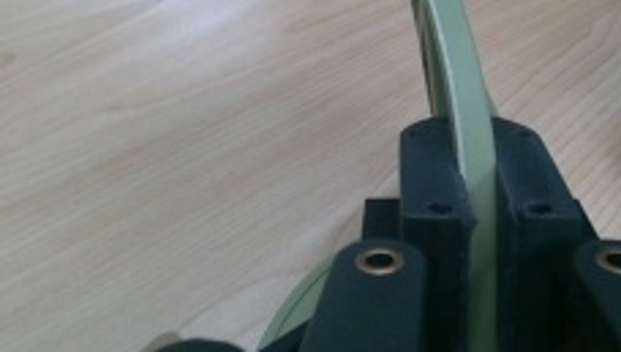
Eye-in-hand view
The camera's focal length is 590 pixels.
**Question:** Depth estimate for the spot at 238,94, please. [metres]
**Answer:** That's 0.269 metres.

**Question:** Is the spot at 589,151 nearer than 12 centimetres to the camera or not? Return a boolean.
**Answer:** false

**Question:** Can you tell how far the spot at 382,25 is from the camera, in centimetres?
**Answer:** I'd say 30.3 centimetres.

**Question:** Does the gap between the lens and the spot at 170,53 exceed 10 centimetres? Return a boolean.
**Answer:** true

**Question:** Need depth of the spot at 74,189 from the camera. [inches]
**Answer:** About 9.3 inches.

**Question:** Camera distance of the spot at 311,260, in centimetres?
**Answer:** Somewhere near 22.5 centimetres.

